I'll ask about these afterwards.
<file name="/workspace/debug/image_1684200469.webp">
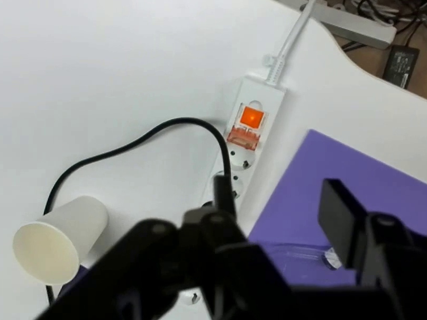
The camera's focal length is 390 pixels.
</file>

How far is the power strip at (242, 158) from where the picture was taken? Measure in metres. Approximately 0.458 meters
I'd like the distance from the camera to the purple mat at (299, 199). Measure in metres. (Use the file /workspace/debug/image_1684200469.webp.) Approximately 0.490 meters
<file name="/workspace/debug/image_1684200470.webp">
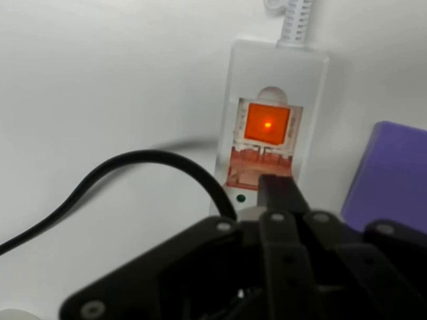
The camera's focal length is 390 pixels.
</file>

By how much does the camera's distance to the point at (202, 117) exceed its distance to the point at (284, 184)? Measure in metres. Approximately 0.090 meters
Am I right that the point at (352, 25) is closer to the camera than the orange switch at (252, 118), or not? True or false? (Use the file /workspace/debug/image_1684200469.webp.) False
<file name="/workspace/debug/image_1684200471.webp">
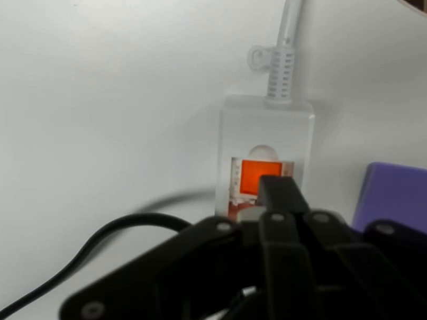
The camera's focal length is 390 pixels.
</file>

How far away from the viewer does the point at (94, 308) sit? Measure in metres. Approximately 0.086 meters
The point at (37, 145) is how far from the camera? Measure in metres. Approximately 0.264 meters
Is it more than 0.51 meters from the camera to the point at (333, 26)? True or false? False
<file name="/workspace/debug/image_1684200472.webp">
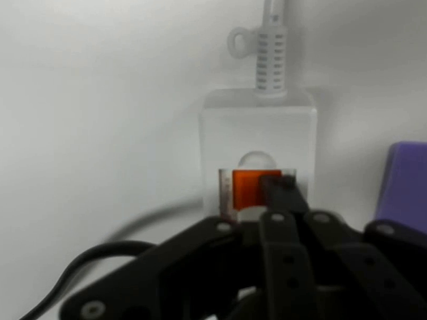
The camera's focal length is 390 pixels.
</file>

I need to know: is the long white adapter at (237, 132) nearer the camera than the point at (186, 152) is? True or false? True
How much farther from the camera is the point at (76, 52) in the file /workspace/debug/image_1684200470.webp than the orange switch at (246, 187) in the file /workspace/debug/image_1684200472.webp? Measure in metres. 0.071 meters
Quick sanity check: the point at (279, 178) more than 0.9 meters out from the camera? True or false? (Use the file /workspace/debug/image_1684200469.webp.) False
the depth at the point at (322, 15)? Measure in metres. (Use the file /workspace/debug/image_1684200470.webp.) Approximately 0.219 meters
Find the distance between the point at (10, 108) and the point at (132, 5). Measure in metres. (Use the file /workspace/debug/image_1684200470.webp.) Approximately 0.111 meters
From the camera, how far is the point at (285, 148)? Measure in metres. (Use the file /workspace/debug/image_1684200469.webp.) Approximately 0.473 meters
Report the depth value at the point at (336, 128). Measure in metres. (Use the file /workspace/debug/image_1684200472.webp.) Approximately 0.197 meters
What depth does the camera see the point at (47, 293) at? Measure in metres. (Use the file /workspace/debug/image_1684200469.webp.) Approximately 0.633 meters
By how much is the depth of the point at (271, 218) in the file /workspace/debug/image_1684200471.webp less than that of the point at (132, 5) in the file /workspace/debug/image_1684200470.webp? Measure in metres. 0.102 meters
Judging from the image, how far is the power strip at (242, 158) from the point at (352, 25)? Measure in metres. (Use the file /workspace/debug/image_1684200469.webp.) Approximately 0.751 meters
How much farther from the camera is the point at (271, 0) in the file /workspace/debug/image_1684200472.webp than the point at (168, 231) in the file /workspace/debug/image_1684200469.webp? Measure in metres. 0.046 meters
